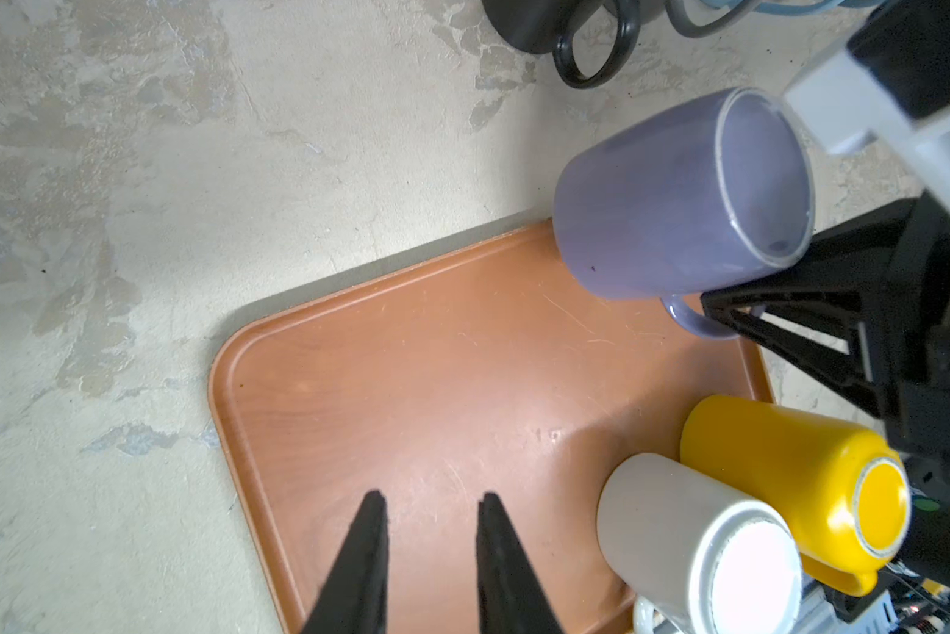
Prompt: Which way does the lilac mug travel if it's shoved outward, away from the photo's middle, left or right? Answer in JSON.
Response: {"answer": "right"}

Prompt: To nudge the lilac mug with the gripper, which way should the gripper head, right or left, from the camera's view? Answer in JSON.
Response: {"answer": "right"}

